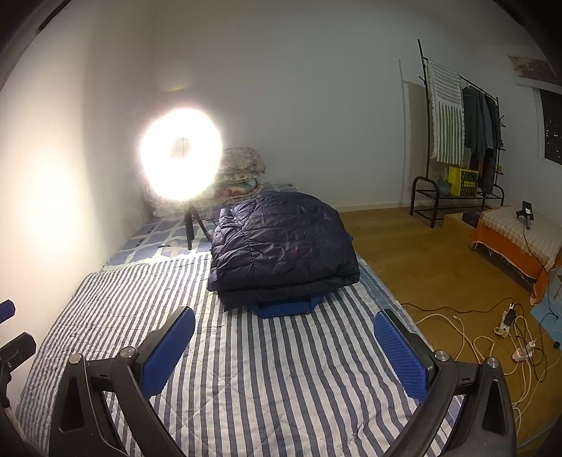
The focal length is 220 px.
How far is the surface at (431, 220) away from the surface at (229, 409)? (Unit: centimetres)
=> approximately 184.0 cm
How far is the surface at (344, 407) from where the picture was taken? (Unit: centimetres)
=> approximately 22.9 cm
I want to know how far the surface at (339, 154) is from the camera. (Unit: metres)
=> approximately 1.611 m
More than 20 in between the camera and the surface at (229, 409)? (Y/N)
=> N
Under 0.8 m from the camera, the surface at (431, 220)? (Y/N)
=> N
